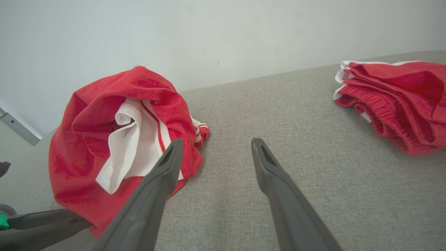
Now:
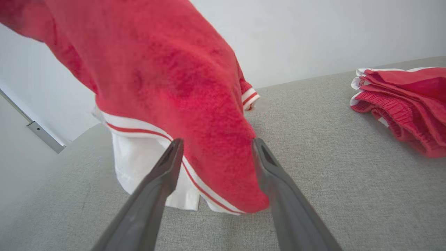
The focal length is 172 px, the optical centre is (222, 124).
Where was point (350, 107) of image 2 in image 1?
[333, 101]
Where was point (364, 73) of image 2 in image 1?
[349, 66]
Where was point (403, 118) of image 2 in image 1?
[386, 114]
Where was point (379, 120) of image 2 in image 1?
[361, 115]
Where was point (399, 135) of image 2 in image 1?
[381, 131]
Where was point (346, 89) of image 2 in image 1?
[330, 83]
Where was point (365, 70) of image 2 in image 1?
[349, 63]
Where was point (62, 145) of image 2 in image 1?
[38, 138]
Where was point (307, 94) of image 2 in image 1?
[292, 87]
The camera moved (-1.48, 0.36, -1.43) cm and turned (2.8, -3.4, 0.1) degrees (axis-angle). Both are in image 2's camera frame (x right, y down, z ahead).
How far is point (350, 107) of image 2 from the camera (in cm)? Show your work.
Match in image 1: (333, 101)
Lens distortion: small
Corrected for the turn = (333, 101) rotated by (-2.8, 3.4, -0.1) degrees = (347, 109)
Shift in x = 347 - 350 = -3 px, too small to triangulate
Estimated depth ~ 24.3 cm
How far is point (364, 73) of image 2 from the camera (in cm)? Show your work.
Match in image 1: (349, 66)
Lens distortion: too large to triangulate
Estimated depth ~ 22.0 cm
